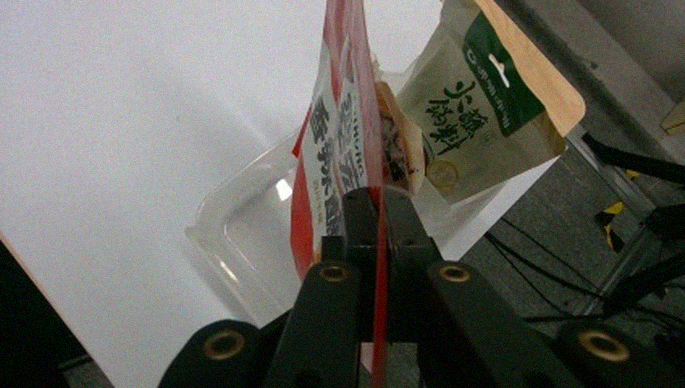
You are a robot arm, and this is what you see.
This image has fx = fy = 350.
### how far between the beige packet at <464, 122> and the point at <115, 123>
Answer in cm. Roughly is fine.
30 cm

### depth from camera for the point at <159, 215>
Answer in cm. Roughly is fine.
30 cm

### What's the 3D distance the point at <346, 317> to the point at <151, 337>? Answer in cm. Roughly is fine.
28 cm

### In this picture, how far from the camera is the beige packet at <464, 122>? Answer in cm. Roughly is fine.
27 cm

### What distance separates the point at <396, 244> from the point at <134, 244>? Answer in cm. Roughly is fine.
29 cm

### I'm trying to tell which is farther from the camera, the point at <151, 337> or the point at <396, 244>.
the point at <151, 337>

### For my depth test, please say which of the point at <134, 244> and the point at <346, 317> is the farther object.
the point at <134, 244>

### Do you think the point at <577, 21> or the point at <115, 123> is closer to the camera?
the point at <115, 123>

